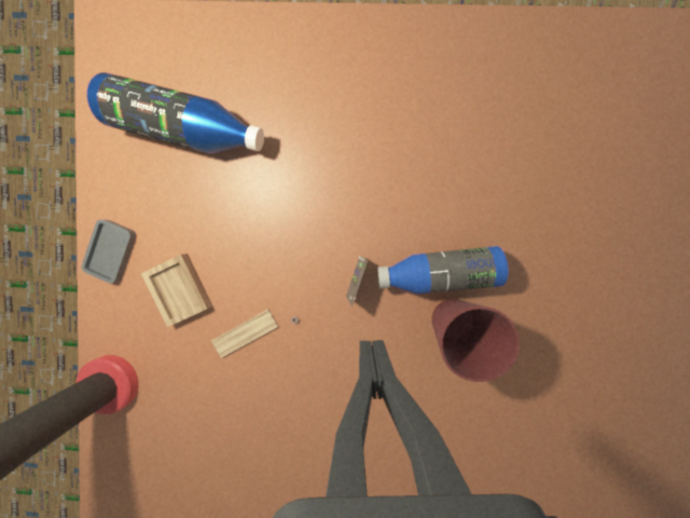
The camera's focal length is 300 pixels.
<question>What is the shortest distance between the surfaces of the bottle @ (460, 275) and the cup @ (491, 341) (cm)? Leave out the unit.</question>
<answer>1.4</answer>
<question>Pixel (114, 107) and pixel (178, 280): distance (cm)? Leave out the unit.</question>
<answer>24.0</answer>
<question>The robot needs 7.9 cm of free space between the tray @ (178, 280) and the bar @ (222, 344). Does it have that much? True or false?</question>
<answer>false</answer>
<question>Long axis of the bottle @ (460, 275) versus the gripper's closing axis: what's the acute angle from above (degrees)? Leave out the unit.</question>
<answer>6</answer>
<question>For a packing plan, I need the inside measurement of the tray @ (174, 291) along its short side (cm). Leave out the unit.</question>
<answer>5.3</answer>
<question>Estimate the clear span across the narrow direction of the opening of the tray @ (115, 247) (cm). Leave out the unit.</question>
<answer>4.7</answer>
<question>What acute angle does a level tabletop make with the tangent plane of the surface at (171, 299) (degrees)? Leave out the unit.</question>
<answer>1</answer>
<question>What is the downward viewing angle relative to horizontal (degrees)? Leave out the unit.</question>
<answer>84</answer>
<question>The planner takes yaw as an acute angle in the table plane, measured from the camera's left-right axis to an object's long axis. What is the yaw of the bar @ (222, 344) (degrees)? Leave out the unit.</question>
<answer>29</answer>
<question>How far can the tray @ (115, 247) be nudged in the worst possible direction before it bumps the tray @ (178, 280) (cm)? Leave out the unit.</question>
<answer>3.7</answer>
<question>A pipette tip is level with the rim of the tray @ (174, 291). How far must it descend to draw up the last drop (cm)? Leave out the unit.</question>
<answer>0.8</answer>
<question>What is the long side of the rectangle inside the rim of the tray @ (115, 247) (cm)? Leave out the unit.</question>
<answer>7.7</answer>
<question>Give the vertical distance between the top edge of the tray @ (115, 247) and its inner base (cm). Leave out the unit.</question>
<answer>0.8</answer>
